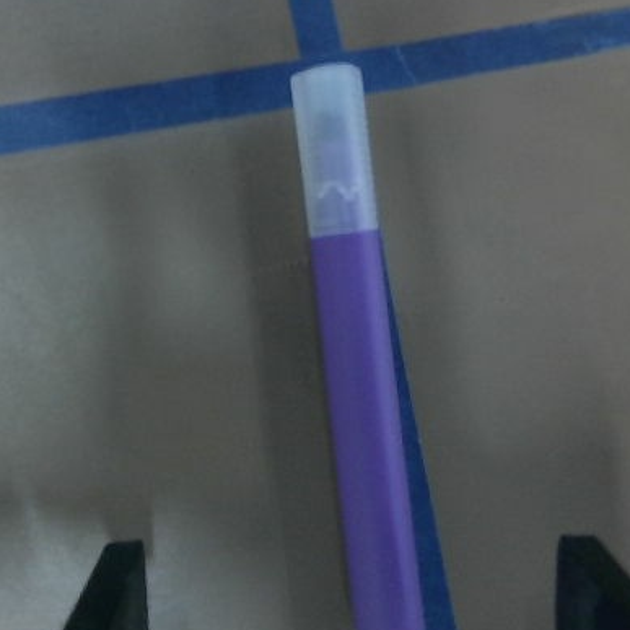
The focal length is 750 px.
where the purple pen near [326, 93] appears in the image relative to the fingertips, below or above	above
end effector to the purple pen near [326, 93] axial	0.012 m
